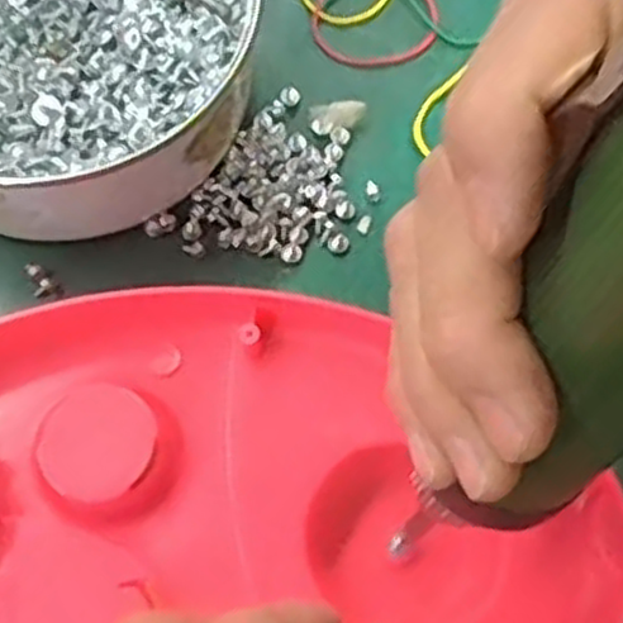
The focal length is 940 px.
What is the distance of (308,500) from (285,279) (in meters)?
0.087

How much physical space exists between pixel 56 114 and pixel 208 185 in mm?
57

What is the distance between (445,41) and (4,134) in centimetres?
16.7

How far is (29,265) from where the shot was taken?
0.318 meters

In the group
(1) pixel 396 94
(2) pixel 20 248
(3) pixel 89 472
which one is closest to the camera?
(3) pixel 89 472

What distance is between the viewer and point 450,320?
0.520ft

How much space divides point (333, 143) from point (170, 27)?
71 mm

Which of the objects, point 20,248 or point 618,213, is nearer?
point 618,213

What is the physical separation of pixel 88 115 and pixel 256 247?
0.073m

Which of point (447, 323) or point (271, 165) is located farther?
point (271, 165)

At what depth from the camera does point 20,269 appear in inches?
12.56

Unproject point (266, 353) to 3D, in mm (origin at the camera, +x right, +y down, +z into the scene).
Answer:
(-13, 13, 279)

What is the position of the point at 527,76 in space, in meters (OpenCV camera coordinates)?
(0.033, -0.036, 0.143)

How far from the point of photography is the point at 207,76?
328 mm

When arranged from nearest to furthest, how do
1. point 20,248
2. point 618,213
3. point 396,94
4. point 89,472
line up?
point 618,213 < point 89,472 < point 20,248 < point 396,94

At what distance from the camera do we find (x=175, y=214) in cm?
32.9

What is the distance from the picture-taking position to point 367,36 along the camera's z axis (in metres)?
0.361

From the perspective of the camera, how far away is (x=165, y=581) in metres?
0.256

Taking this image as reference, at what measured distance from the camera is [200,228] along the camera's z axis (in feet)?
1.076

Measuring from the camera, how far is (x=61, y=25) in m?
0.342

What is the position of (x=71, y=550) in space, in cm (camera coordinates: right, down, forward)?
(-6.7, 6.6, 26.1)

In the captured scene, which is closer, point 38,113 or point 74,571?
point 74,571

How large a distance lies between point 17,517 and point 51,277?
8.9 cm
